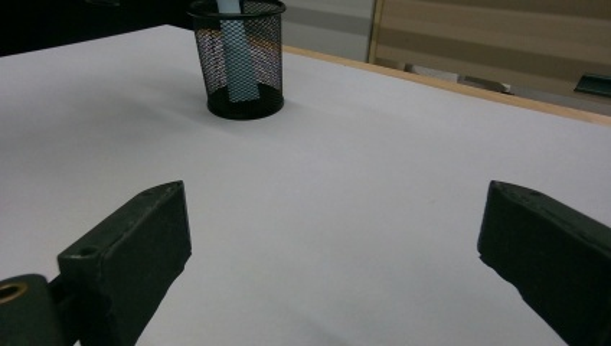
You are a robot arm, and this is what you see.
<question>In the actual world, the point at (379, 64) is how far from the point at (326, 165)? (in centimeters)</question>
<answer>About 137.6 cm</answer>
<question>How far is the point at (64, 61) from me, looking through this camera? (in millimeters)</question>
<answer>About 442 mm</answer>
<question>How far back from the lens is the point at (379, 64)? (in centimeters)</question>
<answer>About 148.9 cm</answer>
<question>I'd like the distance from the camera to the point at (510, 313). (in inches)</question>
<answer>About 6.2 in</answer>
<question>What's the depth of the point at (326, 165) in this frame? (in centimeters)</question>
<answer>About 25.7 cm</answer>
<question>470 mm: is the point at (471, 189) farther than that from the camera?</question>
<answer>No</answer>
